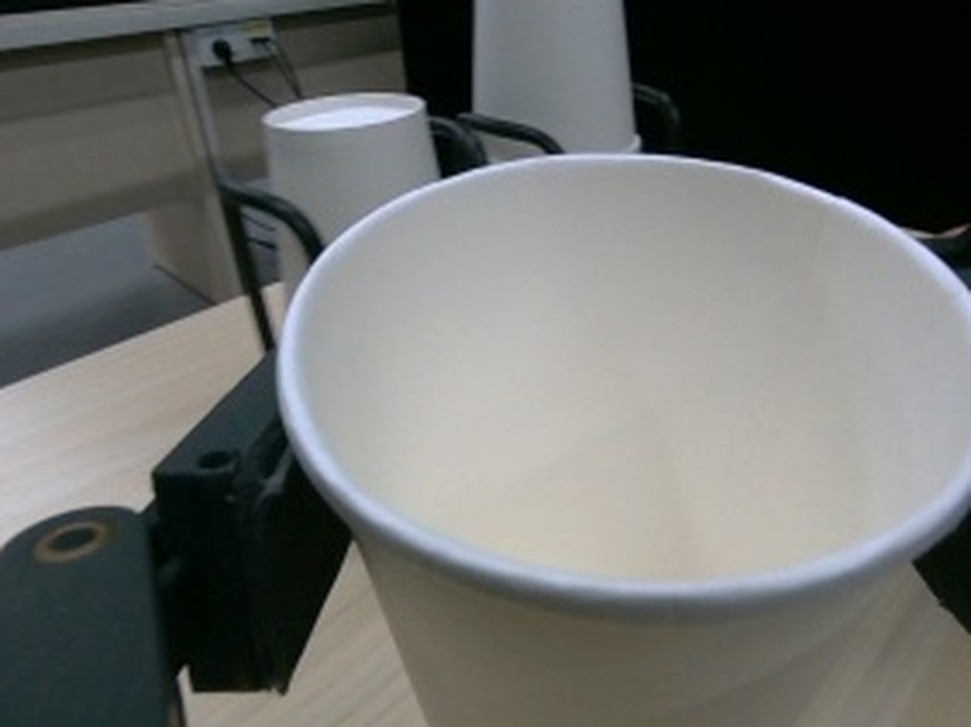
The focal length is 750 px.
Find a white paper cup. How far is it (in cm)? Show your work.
Position in the image: (549, 36)
Endpoints: (473, 34), (624, 34)
Span in pixels = 624 - 473 = 151 px
Actual span ≈ 6.0 cm
Depth = focal length · actual span / span in pixels = 750 · 6.0 / 151 = 29.8 cm
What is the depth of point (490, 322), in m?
0.095
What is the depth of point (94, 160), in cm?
139.8
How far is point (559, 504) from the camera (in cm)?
11.1
